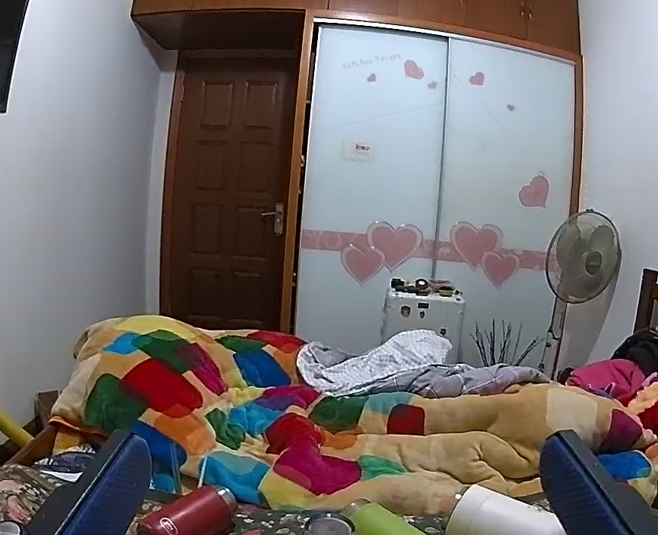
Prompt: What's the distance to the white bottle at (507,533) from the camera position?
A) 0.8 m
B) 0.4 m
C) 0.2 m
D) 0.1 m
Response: B) 0.4 m

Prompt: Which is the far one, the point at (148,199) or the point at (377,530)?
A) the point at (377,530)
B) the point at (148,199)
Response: B) the point at (148,199)

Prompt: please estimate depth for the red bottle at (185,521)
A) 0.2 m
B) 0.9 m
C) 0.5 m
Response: C) 0.5 m

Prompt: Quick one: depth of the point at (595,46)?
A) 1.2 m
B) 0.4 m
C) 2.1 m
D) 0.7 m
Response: C) 2.1 m

